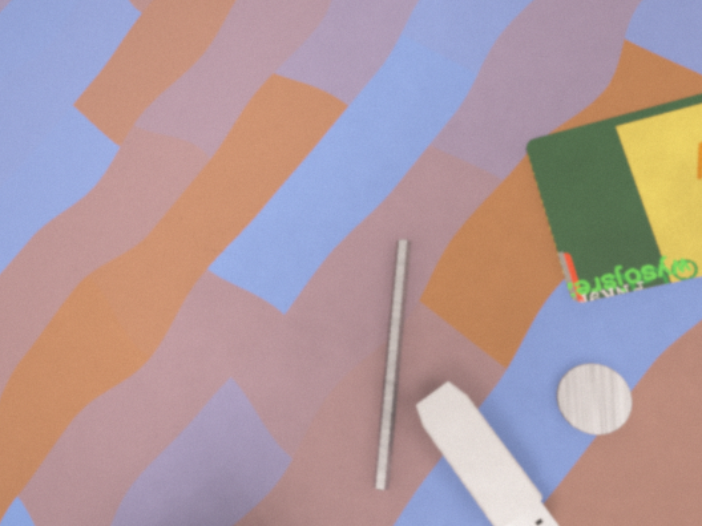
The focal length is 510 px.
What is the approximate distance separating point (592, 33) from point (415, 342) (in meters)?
0.116

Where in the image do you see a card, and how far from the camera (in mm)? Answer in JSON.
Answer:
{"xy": [666, 190], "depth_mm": 151}

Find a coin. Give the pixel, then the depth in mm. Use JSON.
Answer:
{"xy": [593, 399], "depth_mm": 140}

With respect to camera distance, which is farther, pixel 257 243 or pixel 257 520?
pixel 257 243

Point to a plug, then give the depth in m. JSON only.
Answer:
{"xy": [484, 465], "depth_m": 0.135}

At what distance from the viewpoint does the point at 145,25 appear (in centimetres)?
20.9

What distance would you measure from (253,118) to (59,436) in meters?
0.130

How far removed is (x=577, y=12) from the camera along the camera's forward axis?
171 mm

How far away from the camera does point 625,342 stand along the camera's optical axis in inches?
5.67

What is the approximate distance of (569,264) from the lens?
5.96 inches

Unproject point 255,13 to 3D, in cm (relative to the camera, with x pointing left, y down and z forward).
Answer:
(3.6, -9.5, 19.9)

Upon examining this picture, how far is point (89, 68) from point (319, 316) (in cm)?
14.2

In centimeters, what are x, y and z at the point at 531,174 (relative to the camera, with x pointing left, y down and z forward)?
(-5.7, -2.8, 16.1)

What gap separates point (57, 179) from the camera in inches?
7.90

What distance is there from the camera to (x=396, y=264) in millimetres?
159

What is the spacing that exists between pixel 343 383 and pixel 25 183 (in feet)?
0.489

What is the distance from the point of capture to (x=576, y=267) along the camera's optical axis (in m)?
0.151

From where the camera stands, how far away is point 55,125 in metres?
0.207
